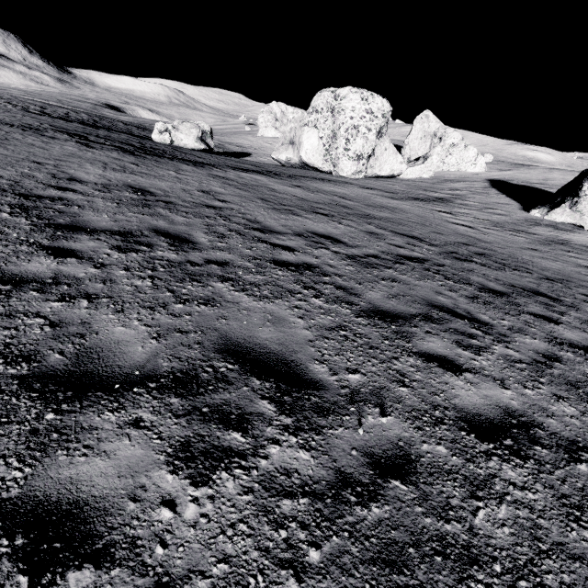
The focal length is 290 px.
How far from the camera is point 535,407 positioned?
3.57 m

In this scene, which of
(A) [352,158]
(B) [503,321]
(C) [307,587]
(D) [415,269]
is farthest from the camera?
(A) [352,158]

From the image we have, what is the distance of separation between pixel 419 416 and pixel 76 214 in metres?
7.08

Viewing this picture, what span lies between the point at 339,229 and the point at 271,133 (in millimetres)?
69353

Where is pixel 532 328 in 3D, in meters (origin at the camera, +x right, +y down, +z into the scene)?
(4.62, 0.67, 5.69)

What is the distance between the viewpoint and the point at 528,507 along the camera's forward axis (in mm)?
2379

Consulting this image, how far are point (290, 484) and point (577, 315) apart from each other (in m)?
8.33

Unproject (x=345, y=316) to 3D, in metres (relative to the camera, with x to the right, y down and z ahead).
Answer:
(0.80, 0.35, 4.53)

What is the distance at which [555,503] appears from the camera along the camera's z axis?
8.08 ft

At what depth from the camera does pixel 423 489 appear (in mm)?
2318

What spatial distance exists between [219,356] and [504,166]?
52.7 meters

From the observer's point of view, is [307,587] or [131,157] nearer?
[307,587]

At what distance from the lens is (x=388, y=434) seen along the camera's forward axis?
8.95ft

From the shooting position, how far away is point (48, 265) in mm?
4090

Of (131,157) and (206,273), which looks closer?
(206,273)

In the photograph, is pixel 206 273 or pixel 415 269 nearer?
pixel 206 273

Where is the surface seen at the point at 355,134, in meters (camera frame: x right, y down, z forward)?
(5.43, -14.16, 26.11)

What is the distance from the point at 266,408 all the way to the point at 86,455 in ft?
4.45

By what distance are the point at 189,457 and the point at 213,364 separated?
100 centimetres

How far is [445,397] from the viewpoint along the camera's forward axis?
3.37 m

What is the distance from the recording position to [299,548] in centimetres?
181

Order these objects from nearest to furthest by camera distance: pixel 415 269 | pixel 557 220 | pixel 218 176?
pixel 415 269 < pixel 218 176 < pixel 557 220

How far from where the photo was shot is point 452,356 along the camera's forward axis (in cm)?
418
